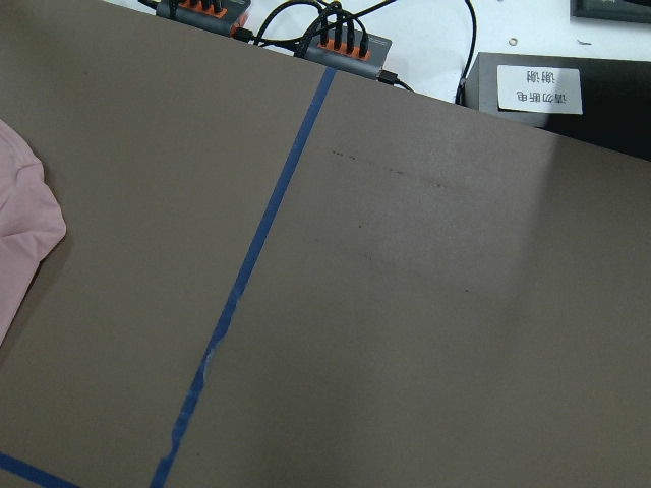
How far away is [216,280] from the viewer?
1.272 ft

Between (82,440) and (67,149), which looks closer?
(82,440)

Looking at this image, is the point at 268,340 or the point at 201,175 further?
the point at 201,175

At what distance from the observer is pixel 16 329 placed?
38.2cm

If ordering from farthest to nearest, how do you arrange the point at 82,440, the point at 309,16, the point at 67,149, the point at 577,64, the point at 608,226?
the point at 309,16 > the point at 577,64 > the point at 67,149 > the point at 608,226 > the point at 82,440

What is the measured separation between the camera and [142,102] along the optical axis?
432mm

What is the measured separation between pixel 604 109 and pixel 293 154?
30.5cm

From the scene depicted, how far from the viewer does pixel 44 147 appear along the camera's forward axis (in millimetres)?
424

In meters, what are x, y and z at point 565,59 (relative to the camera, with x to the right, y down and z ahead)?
(0.238, -0.183, 0.468)

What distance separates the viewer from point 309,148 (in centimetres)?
41.6

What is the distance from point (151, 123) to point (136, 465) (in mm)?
285

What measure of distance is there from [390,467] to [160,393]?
18.4 centimetres

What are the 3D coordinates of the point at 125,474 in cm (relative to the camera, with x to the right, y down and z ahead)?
(-15.1, 17.4, 35.2)

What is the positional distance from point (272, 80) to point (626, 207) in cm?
32.7

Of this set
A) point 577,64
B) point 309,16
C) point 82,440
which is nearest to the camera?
point 82,440

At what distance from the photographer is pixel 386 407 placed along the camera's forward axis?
1.180 ft

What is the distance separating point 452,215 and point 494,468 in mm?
197

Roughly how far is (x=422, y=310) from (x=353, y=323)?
0.057 m

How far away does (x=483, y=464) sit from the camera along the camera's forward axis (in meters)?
0.348

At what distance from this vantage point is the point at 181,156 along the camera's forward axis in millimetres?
417

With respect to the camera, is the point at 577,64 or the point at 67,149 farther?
the point at 577,64

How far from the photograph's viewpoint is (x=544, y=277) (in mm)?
382

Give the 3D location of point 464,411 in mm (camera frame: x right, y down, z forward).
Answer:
(105, 128, 358)
